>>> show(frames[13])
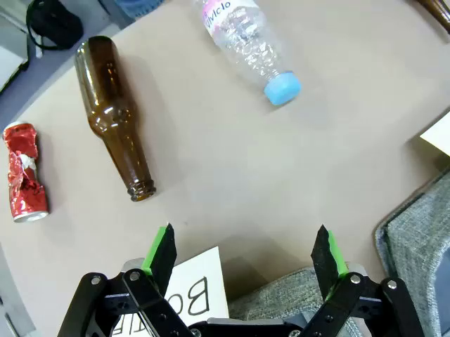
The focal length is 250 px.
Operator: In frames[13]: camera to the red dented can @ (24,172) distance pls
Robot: 24.9 centimeters
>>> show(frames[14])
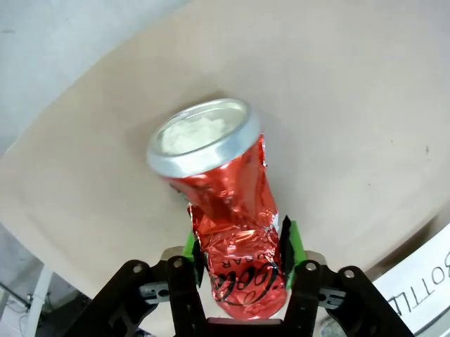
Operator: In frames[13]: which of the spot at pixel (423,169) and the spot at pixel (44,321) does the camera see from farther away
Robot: The spot at pixel (44,321)
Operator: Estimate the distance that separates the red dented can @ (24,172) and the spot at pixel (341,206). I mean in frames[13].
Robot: 37.2 centimeters
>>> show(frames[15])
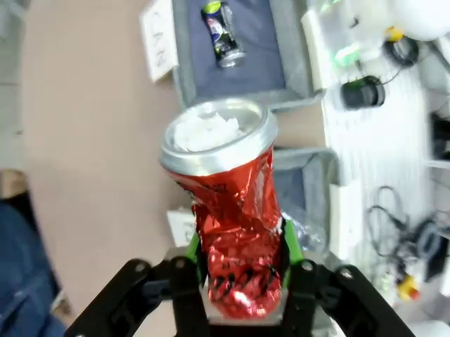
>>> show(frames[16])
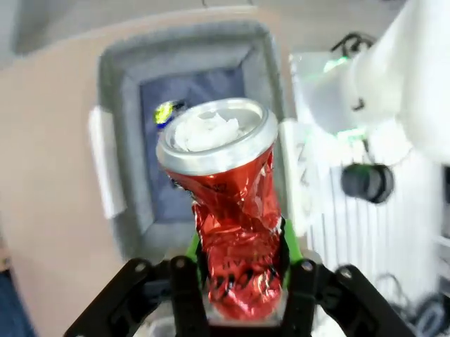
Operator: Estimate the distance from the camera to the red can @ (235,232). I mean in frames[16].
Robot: 12.4 centimeters
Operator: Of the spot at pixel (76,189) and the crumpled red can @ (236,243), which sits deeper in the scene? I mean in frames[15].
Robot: The spot at pixel (76,189)
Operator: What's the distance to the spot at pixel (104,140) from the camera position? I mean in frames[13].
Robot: 23.5 centimeters
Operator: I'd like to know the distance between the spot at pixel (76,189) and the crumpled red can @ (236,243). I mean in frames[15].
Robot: 40.6 centimeters
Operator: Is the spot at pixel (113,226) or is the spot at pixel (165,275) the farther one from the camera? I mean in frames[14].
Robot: The spot at pixel (113,226)
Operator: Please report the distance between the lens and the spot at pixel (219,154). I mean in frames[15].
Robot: 9.5 centimeters
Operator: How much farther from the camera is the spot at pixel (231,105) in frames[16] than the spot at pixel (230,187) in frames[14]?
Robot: 2.7 centimeters
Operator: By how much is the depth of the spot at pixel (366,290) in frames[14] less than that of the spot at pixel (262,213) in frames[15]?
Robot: 3.0 centimeters
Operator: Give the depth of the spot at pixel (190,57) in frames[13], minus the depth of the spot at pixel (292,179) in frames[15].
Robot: -15.5 centimeters
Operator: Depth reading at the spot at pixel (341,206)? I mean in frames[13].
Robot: 23.2 centimeters
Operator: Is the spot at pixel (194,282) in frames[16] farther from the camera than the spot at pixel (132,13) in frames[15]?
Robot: No
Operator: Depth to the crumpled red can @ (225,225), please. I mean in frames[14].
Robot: 11.7 centimeters
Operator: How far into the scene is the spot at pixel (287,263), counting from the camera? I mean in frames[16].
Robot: 12.2 centimeters
